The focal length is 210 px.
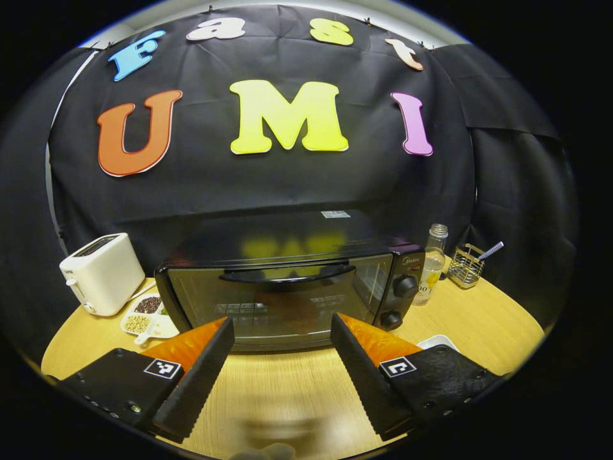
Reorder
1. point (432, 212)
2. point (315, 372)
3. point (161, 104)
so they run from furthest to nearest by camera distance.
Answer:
point (432, 212)
point (161, 104)
point (315, 372)

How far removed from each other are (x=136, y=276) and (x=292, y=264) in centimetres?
45.5

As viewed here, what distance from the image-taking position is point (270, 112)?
46.2 cm

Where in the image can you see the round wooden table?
(287, 390)

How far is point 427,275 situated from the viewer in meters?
0.32

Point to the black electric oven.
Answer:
[287, 288]

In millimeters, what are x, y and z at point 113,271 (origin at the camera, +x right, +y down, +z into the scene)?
(-403, 99, 277)

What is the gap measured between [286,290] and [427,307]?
32.2 cm

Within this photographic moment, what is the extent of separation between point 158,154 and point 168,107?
0.17m

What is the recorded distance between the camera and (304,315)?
0.23 metres

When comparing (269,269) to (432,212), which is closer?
(269,269)

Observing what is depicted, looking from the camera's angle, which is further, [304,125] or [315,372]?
[304,125]

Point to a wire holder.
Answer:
(464, 265)

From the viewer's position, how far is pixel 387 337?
4.03 inches

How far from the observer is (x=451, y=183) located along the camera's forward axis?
0.67 meters

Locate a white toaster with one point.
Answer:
(100, 271)

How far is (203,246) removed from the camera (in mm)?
221

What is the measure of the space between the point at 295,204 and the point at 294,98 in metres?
0.36

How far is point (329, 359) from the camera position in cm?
24.5

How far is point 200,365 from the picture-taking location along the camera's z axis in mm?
68

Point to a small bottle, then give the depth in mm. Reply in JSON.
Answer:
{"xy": [432, 262], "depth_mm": 312}

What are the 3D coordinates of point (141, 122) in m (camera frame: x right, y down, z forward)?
(-0.450, -0.356, 0.350)
